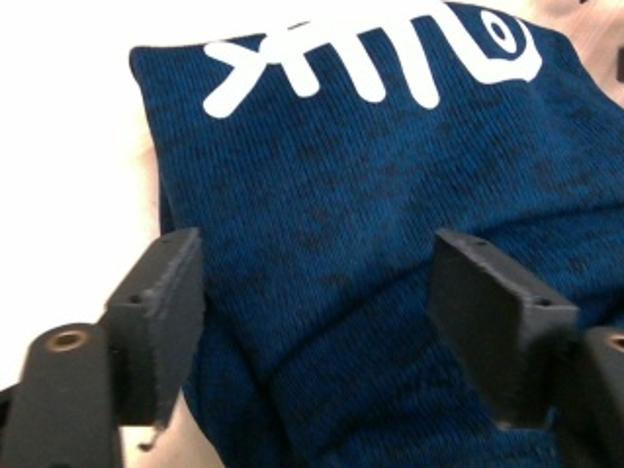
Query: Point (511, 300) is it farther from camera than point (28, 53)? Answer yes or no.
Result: No.
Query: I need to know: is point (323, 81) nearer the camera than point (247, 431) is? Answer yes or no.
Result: No.
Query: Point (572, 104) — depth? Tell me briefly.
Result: Point (572, 104) is at a depth of 16.9 centimetres.
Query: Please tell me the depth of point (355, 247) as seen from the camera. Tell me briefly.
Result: Point (355, 247) appears at a camera distance of 12.8 centimetres.
